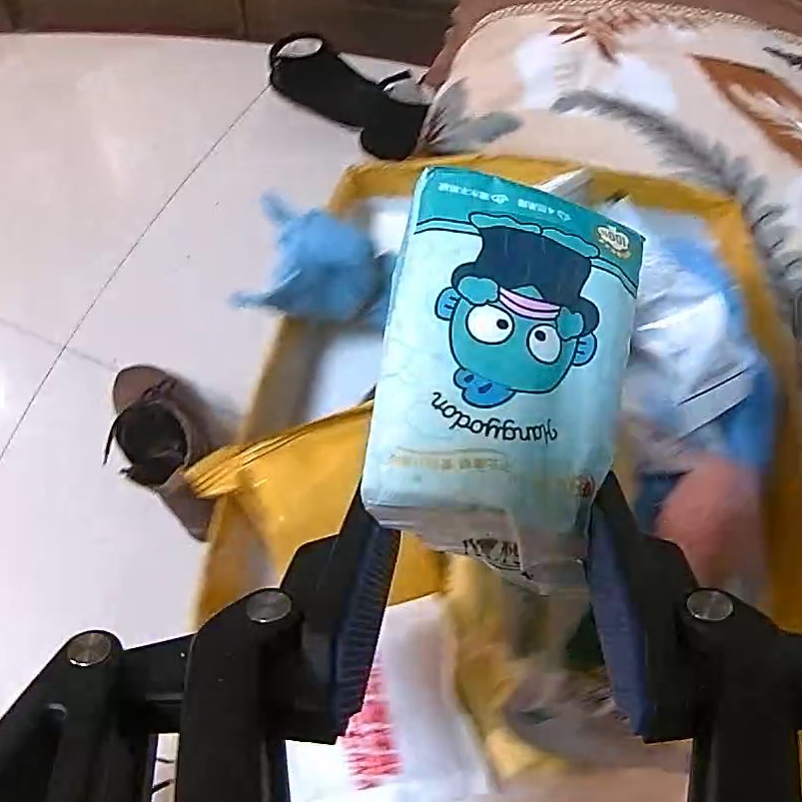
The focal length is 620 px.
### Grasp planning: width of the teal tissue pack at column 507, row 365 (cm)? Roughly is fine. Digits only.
5

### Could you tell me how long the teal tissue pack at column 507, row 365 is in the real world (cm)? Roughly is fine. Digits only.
7

